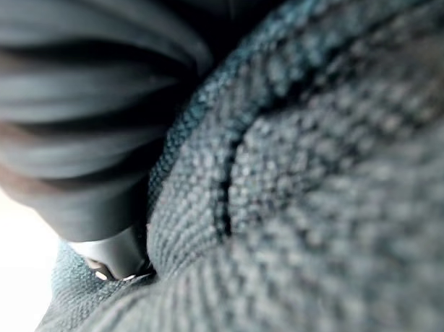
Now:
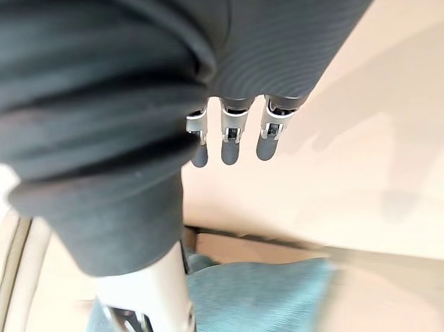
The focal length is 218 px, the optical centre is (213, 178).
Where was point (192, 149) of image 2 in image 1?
on the gripper
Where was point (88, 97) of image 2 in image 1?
moved
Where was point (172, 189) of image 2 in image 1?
on the gripper
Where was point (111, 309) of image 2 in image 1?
on the gripper
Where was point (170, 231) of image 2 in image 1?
on the gripper
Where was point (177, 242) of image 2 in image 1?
on the gripper
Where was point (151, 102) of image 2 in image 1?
on the gripper
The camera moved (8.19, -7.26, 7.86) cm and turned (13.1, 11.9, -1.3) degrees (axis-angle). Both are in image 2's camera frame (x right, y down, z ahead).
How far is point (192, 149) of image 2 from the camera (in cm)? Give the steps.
In image 1: it moves with the camera, so can't triangulate
Depth ≈ 6.8 cm
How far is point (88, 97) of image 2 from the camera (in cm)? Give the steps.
In image 1: it moved, so can't triangulate
Depth ≈ 4.6 cm
